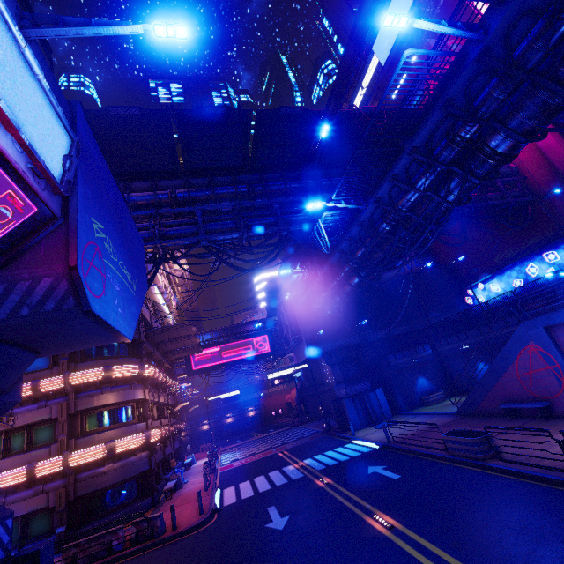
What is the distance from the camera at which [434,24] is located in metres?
7.70

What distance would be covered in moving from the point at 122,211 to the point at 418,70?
132 feet

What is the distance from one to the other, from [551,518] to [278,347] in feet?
135

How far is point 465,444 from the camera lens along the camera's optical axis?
1204 centimetres

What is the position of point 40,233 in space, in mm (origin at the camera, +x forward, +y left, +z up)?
(6121, 5232, 1062)

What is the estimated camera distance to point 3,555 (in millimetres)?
6562

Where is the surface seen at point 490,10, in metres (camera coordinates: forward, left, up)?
(7.88, -5.82, 7.60)

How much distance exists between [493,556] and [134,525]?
15032mm

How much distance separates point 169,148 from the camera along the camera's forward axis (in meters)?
16.4

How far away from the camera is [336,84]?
44.8 m

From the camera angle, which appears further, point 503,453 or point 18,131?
point 503,453

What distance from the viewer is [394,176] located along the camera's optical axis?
12766 millimetres

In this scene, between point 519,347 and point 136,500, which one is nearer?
point 519,347

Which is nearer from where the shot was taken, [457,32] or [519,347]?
[457,32]

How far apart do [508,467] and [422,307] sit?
22600mm

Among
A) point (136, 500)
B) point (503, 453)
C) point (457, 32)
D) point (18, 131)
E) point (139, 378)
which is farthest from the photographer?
point (139, 378)

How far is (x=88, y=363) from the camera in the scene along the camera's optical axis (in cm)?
1936

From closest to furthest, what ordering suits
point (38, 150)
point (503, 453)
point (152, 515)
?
point (38, 150) → point (503, 453) → point (152, 515)

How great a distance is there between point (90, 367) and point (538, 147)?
42673mm

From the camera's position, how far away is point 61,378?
18.2m

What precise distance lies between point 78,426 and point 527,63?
27140 millimetres

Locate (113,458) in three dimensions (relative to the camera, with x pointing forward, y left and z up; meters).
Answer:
(18.17, 10.87, -11.39)

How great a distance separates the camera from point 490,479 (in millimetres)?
10188
